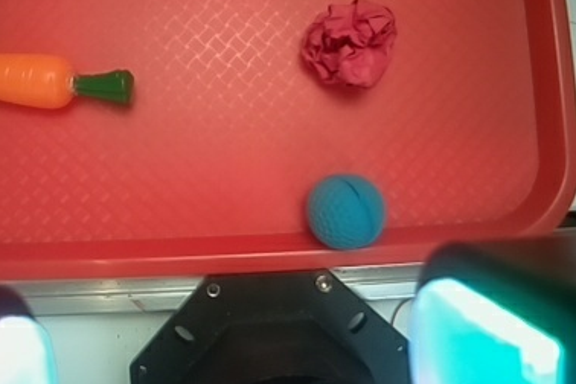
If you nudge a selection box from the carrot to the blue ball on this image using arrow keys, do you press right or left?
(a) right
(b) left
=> a
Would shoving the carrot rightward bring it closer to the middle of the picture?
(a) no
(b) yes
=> b
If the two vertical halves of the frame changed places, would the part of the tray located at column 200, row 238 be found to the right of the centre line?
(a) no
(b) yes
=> b
